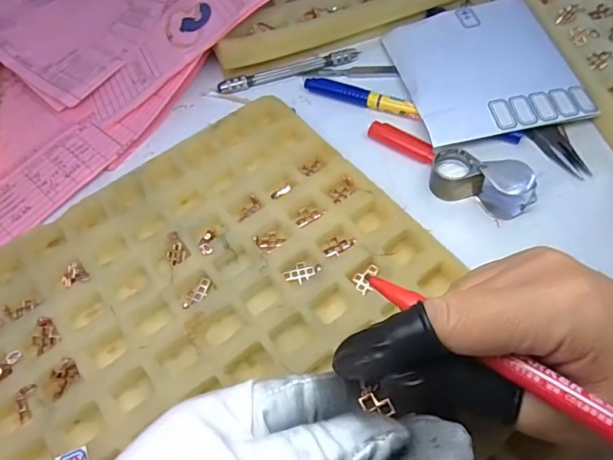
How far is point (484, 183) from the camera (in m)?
0.26
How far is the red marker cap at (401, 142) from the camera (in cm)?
30.2
